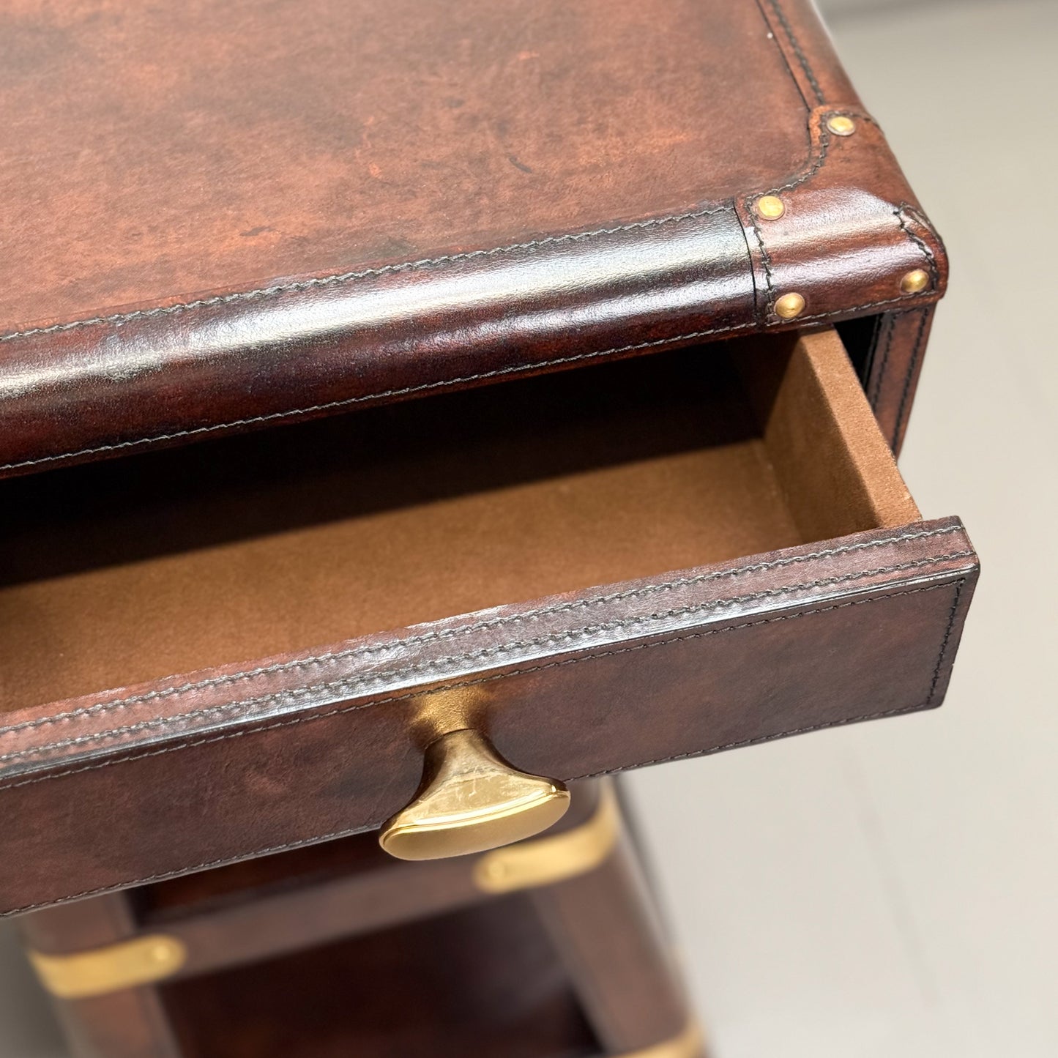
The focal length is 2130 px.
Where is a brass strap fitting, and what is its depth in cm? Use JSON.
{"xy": [109, 967], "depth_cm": 71.6}
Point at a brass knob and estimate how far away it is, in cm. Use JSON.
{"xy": [470, 802], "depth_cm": 54.2}
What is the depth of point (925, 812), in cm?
86.6
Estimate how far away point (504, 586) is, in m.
0.64
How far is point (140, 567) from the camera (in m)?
0.65
